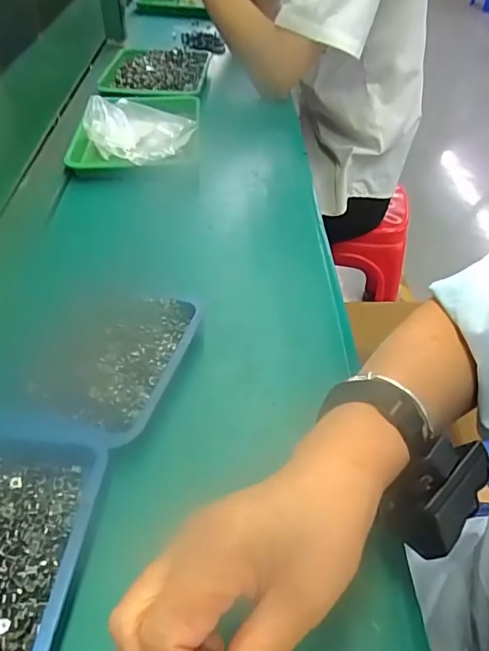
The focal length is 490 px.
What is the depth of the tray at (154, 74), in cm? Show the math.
Edge pixels: (105, 72), (207, 71)
True span ~ 17.6 cm
Apparent span = sqrt((207 - 105)**2 + (72 - 71)**2) = 102 px
Depth = focal length * true span / apparent span = 490 * 17.6 / 102 = 84.5 cm
